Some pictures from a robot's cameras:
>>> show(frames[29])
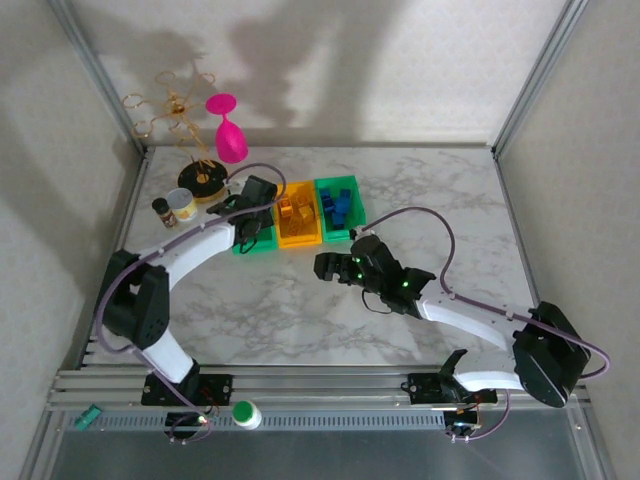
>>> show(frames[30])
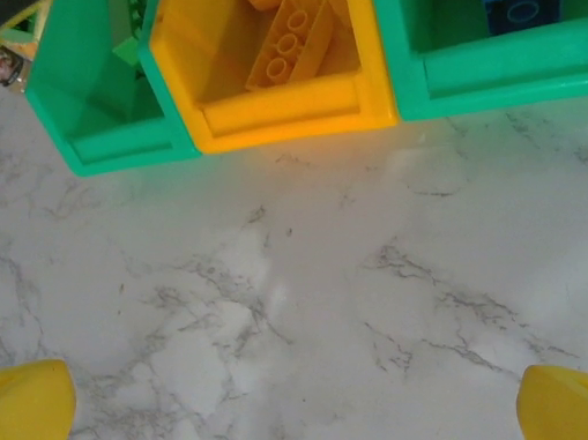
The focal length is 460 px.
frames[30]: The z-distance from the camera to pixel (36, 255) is 37.7cm.
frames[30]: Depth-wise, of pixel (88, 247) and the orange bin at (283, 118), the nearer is the orange bin at (283, 118).
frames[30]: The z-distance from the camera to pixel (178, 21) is 24.3cm.
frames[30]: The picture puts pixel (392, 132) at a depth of 24.3cm.
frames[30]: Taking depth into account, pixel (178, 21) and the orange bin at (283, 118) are 8.1cm apart.
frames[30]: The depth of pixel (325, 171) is 25.7cm.
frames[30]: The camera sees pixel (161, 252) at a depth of 30.5cm.
